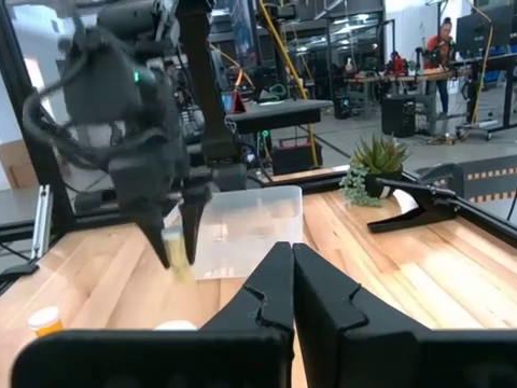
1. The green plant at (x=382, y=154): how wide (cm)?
Close to 9.0cm.
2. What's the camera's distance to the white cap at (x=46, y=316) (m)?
Close to 0.337m.
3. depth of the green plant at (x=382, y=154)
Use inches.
Estimated at 25.3in.
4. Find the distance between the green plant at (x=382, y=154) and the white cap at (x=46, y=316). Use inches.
That's roughly 22.3in.
